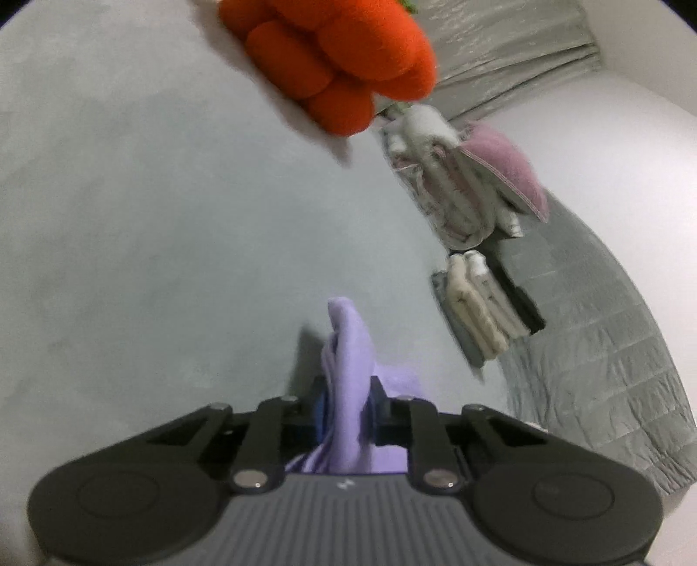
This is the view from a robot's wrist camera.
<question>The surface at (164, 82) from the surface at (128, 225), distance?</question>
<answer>Best guess: 13.2 cm.</answer>
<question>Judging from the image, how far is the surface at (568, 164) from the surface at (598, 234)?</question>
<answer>Straight line: 56.8 cm.</answer>
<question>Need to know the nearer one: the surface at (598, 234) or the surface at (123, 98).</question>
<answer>The surface at (123, 98) is closer to the camera.</answer>
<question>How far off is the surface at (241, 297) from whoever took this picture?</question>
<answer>Roughly 15.0 cm from the viewpoint.</answer>
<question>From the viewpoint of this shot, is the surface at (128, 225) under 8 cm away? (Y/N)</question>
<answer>N</answer>
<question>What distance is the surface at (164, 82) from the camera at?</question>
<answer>Maybe 15.3 cm.</answer>
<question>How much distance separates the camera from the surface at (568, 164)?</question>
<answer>Its depth is about 140.2 cm.</answer>
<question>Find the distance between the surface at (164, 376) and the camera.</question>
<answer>The depth is 9.7 cm.</answer>
